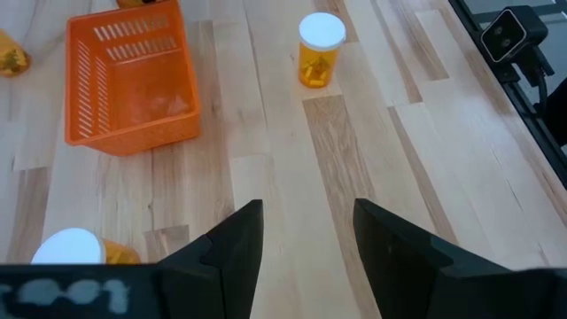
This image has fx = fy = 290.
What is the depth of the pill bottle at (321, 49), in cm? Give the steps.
True size ≈ 3.7 cm
Opposite edges: (300, 49), (338, 50)
Size in the image = √((338 - 300)² + (50 - 49)²) = 38 px
Depth = focal length × true size / size in the image = 290 × 3.7 / 38 = 28.2 cm
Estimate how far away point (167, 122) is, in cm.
24.3
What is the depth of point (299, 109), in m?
0.314
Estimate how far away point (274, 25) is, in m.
0.366
